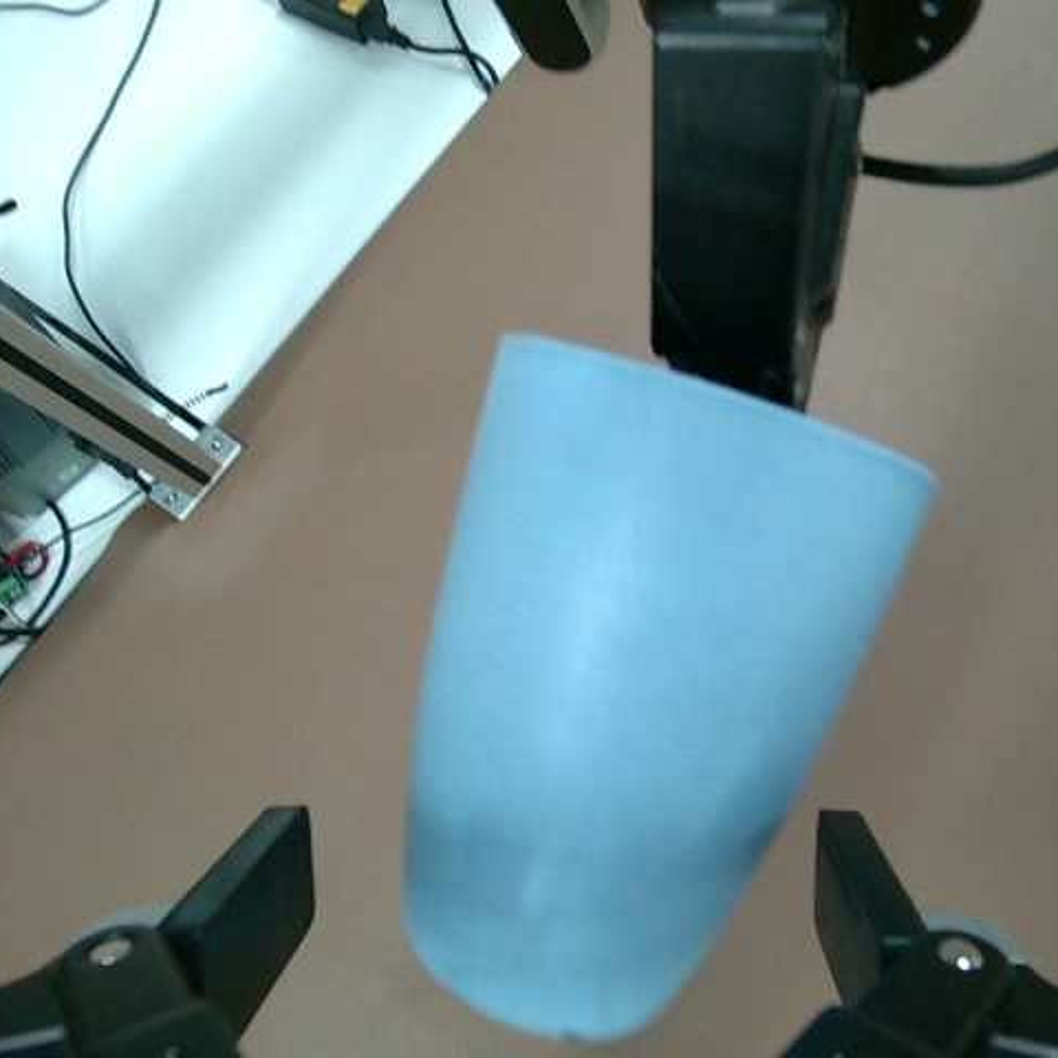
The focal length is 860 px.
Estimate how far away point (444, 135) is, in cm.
79.0
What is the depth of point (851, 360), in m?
0.697
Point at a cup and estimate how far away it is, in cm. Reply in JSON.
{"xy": [682, 552], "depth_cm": 13.3}
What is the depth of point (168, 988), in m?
0.096
